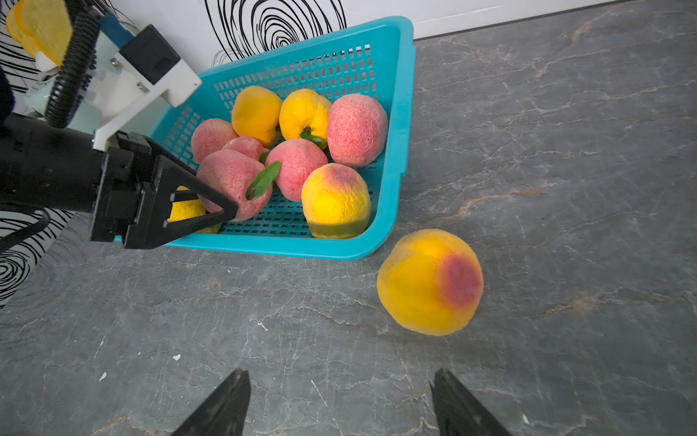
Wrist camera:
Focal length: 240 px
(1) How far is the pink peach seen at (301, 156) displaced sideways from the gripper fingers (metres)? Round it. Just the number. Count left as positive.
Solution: +0.05
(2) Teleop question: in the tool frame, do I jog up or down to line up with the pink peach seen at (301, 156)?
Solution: up
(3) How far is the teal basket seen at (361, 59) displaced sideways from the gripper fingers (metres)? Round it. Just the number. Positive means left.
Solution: -0.02
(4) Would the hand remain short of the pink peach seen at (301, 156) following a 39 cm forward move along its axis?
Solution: No
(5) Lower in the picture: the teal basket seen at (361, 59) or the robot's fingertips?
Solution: The robot's fingertips
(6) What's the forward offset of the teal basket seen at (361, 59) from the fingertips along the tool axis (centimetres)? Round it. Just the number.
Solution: 30
